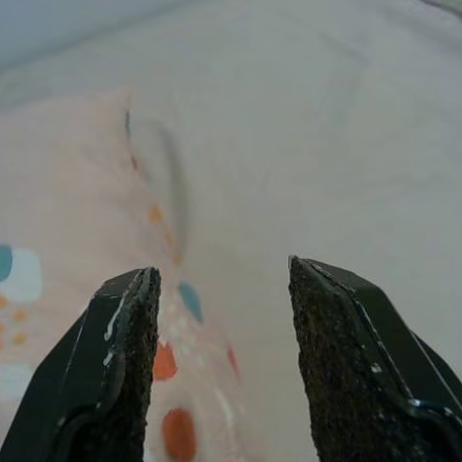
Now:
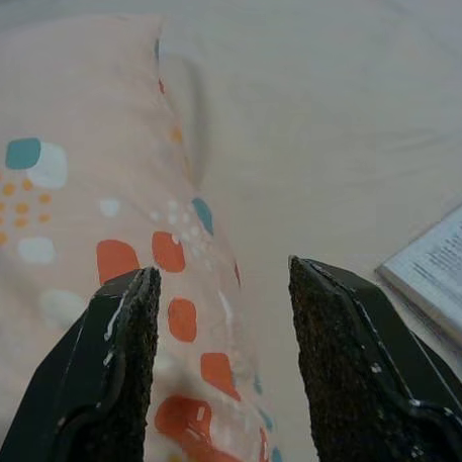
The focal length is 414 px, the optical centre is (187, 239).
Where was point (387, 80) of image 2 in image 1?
[359, 126]
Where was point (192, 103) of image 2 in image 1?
[169, 169]
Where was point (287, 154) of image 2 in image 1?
[271, 212]
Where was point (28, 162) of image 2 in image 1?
[0, 273]
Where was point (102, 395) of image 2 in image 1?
on the gripper
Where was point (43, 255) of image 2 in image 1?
[22, 385]
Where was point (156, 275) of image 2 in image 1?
on the gripper
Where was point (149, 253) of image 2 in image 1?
hidden
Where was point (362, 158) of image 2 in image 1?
[346, 209]
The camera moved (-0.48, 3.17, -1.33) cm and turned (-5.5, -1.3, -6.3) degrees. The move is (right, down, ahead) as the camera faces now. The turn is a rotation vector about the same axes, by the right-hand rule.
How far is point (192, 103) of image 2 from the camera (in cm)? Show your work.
In image 1: (169, 169)
Lens distortion: small
Without the rotation = (169, 169) rotated by (5.5, 1.3, 6.3) degrees = (188, 126)
Shift in y = 126 - 103 = 23 px
Pixels from centre = 126 - 239 = -113 px
Depth = (focal length * move down - pixels from centre * move ahead) / shift = (414 * 3.17 - (-113) * (-1.33)) / 23 = (1312.38 - 150.29) / 23 = 1162.09 / 23 = 50.5 cm
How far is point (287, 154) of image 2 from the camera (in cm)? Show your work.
In image 1: (271, 212)
Lens distortion: small
Without the rotation = (271, 212) rotated by (5.5, 1.3, 6.3) degrees = (286, 182)
Shift in y = 182 - 154 = 28 px
Pixels from centre = 182 - 239 = -57 px
Depth = (focal length * move down - pixels from centre * move ahead) / shift = (414 * 3.17 - (-57) * (-1.33)) / 28 = (1312.38 - 75.81) / 28 = 1236.57 / 28 = 44.2 cm
